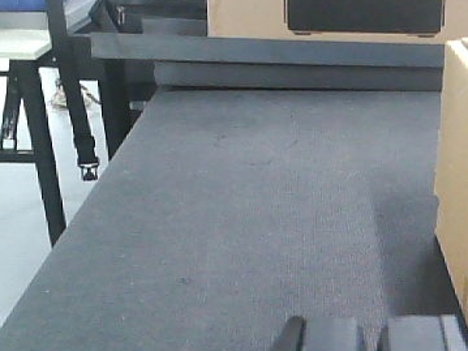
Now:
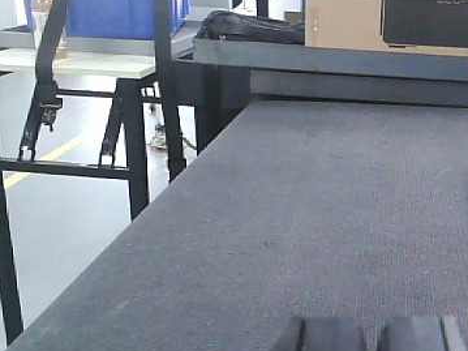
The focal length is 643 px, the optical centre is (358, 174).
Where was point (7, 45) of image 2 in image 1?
out of view
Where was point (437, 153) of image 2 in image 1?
[344, 152]
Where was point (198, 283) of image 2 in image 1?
[121, 334]
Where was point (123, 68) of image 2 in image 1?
[15, 48]
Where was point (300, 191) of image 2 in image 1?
[214, 210]
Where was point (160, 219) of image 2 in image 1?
[76, 257]
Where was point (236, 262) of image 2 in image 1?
[156, 306]
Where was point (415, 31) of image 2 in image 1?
[319, 18]
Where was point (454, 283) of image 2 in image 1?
[359, 311]
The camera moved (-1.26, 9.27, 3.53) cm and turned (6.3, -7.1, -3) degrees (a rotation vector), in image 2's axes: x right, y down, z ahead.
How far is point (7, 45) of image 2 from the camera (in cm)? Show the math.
Same point in image 1: out of view, so can't triangulate
Depth ~ 161.9 cm
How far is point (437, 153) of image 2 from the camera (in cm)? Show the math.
Same point in image 1: (344, 152)
Lens distortion: small
Without the rotation = (344, 152) rotated by (-6.3, 7.1, 3) degrees = (423, 224)
Shift in y = 224 - 153 = 71 px
Pixels from centre = 224 - 174 = 50 px
Depth = (focal length * move down - pixels from centre * move ahead) / shift = (643 * 9.27 - 50 * 3.53) / 71 = (5960.61 - 176.5) / 71 = 5784.11 / 71 = 81.5 cm
